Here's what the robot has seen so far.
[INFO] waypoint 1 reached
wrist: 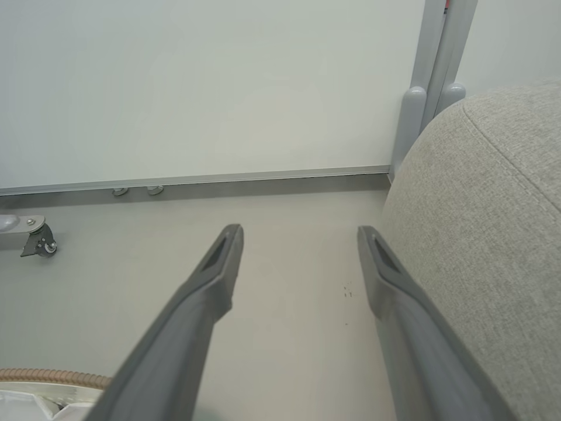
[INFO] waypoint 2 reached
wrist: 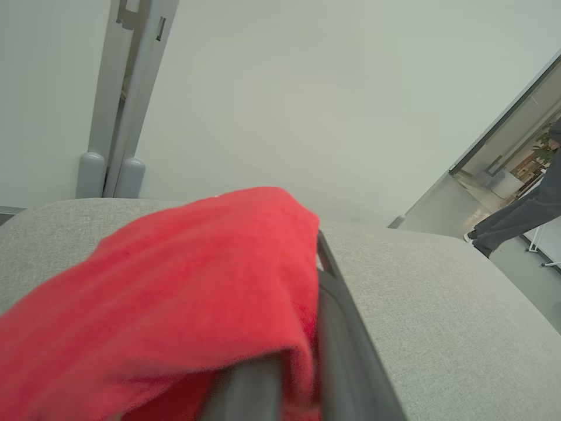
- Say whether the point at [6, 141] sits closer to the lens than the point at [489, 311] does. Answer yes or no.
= Yes
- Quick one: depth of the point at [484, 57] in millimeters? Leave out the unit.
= 689
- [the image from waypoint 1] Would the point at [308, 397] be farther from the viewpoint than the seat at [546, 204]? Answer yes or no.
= Yes
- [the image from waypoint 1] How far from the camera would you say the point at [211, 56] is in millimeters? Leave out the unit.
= 455
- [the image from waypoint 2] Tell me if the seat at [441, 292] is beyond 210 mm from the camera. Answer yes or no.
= Yes
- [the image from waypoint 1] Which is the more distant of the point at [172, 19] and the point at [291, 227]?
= point at [291, 227]
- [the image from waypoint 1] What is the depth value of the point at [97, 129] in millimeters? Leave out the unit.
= 549
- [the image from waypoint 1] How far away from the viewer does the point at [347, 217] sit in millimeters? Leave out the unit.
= 589
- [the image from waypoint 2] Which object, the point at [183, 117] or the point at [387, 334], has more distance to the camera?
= point at [183, 117]
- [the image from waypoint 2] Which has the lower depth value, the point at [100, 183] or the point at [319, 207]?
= point at [100, 183]
